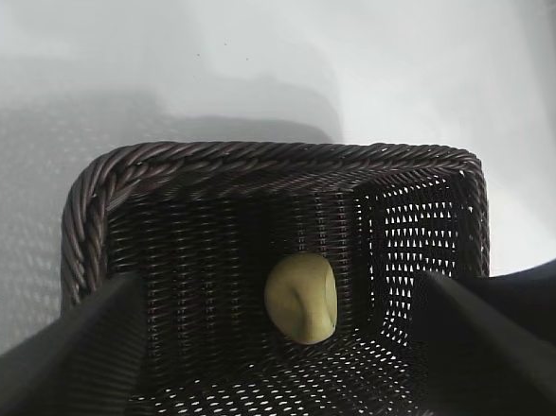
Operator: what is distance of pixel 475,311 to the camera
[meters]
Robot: 0.099 m
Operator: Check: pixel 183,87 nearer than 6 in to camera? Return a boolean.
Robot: false
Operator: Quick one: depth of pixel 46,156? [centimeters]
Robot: 29.3 cm
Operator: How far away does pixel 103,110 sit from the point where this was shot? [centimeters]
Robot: 31.3 cm
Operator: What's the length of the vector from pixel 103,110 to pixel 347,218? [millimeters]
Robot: 206 mm
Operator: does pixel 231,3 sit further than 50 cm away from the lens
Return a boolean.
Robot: false
